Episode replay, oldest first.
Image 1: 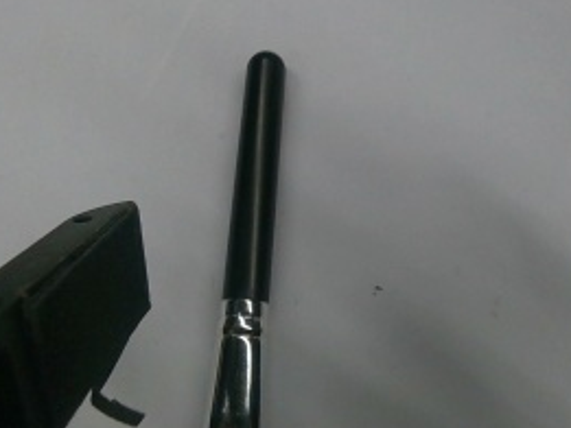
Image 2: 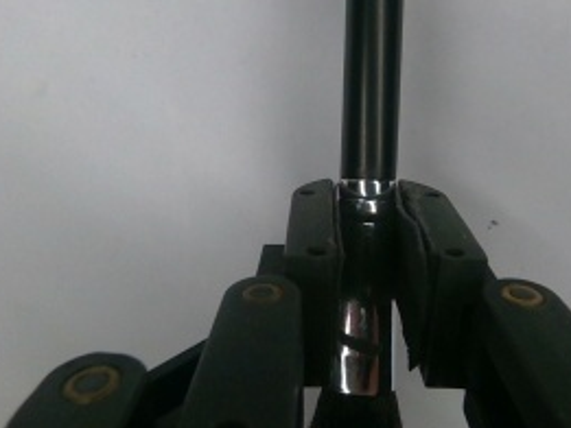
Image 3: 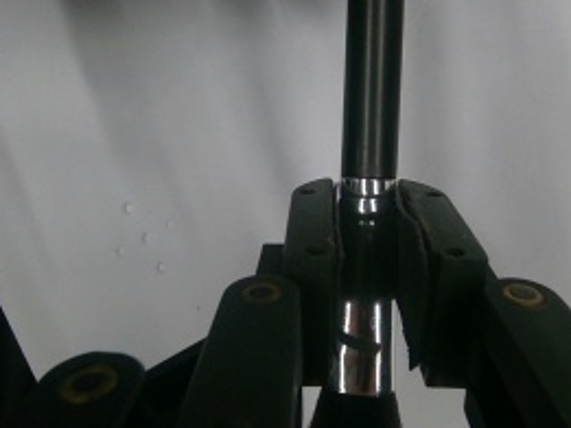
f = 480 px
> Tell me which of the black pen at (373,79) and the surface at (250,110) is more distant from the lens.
The surface at (250,110).
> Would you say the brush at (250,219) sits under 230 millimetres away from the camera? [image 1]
Yes.
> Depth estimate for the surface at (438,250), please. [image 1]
Roughly 133 millimetres.
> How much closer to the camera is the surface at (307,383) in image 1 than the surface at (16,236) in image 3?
44 millimetres.
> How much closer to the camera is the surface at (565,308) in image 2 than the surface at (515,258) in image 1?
66 millimetres.
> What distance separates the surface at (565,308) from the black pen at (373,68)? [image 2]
Roughly 49 millimetres.
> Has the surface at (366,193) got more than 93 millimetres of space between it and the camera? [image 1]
Yes.
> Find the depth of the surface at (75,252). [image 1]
Roughly 66 millimetres.
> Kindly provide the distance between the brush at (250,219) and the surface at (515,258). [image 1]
Roughly 76 millimetres.
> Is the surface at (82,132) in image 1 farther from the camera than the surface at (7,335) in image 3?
No.
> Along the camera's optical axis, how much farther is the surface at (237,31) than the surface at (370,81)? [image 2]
Roughly 50 millimetres.
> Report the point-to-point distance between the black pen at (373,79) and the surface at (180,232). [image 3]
Roughly 97 millimetres.
